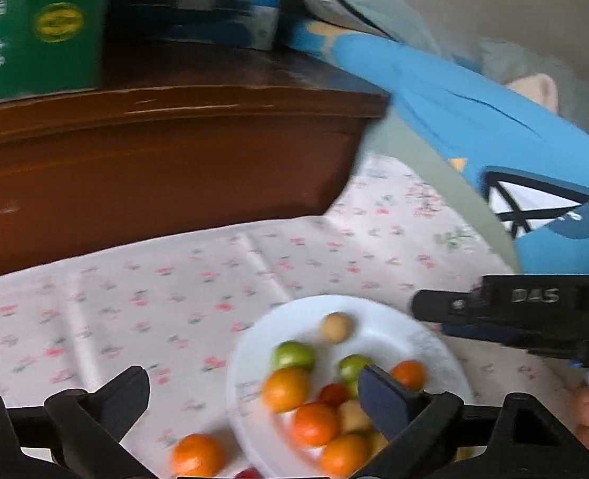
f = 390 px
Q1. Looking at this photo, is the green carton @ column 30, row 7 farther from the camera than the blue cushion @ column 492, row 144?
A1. No

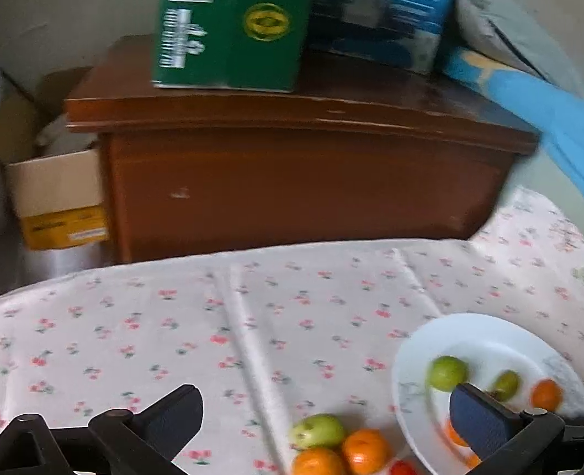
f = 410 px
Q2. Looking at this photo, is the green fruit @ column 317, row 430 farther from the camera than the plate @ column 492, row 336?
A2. No

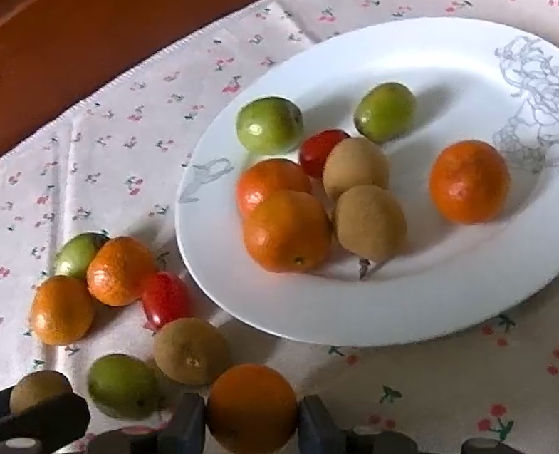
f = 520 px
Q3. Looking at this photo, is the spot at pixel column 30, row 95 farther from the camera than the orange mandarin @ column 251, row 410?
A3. Yes

